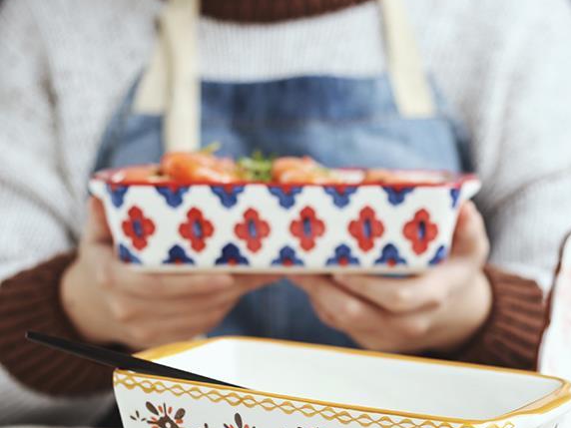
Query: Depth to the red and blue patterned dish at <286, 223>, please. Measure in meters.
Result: 0.94 meters
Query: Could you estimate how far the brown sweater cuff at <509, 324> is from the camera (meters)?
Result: 1.16 meters
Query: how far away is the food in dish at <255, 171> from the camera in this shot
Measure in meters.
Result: 0.99 meters
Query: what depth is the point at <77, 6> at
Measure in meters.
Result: 1.35 meters
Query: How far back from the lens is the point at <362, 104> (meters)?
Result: 1.29 meters
